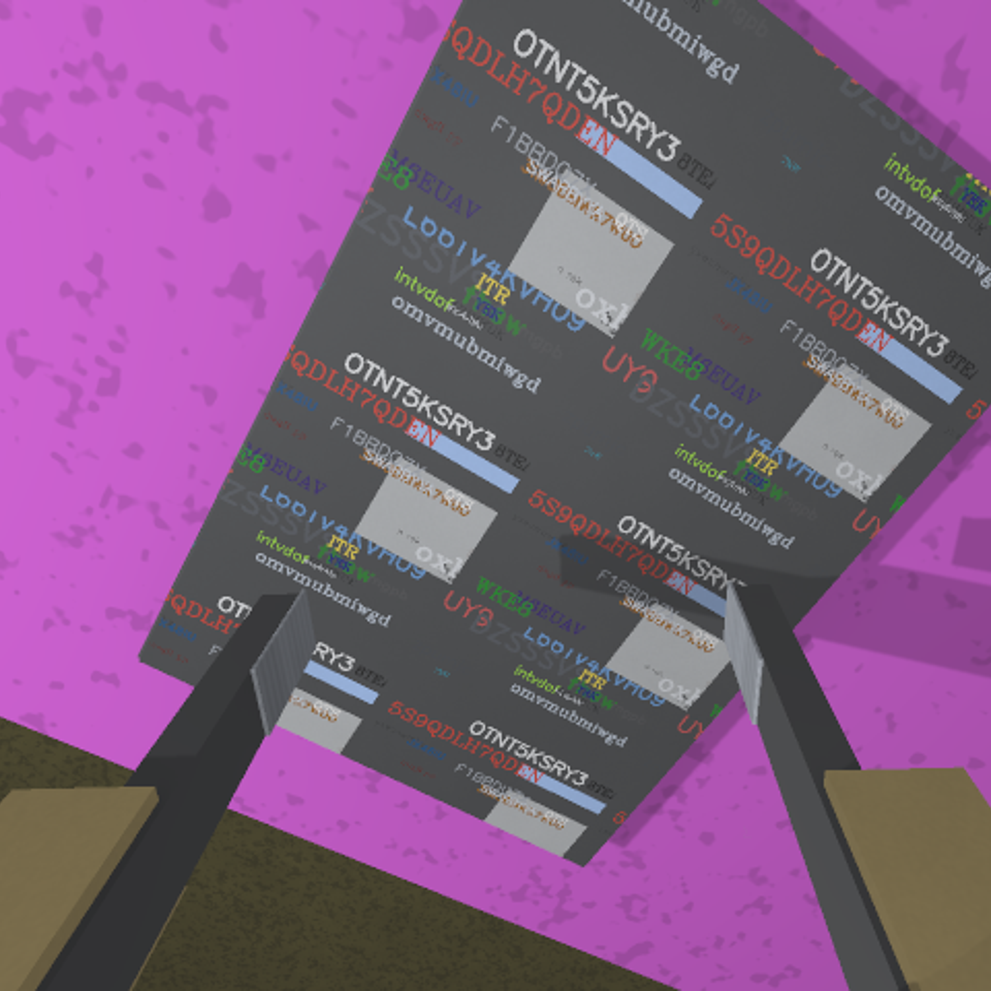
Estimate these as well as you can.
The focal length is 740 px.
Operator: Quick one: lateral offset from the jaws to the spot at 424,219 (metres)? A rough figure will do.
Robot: left: 0.02
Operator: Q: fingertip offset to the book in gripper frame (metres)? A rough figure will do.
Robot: right: 0.02, then up: 0.03, then forward: 0.05
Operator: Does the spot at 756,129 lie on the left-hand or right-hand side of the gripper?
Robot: right
